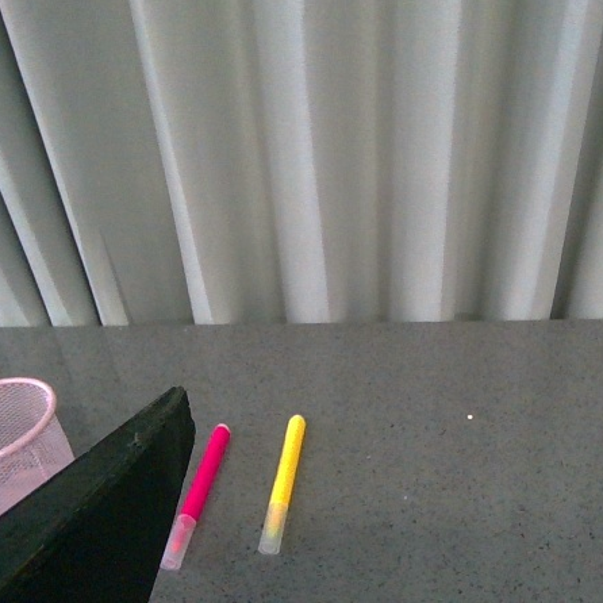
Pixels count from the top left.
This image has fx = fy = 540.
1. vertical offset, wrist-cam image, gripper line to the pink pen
0.283 m down
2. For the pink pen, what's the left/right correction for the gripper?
0.137 m to the left
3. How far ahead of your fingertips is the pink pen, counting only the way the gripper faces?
0.193 m
